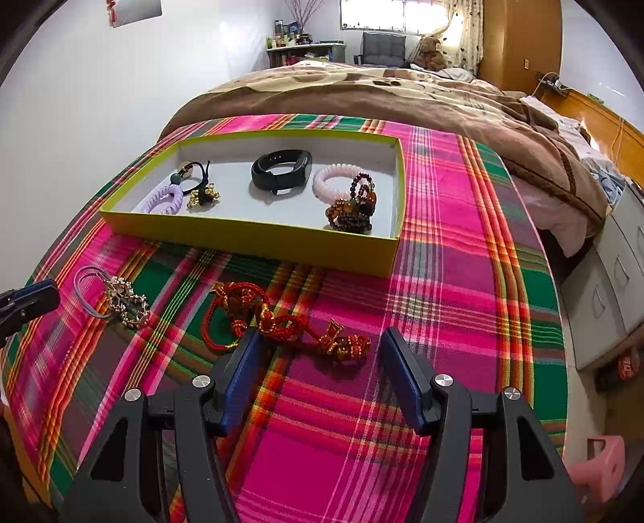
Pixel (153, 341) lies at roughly 13 cm from the camera.
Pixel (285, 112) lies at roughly 61 cm from the camera.
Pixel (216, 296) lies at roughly 14 cm from the camera.
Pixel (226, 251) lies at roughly 16 cm from the camera.
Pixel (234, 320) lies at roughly 13 cm from the camera.
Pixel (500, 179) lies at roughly 22 cm from the camera.
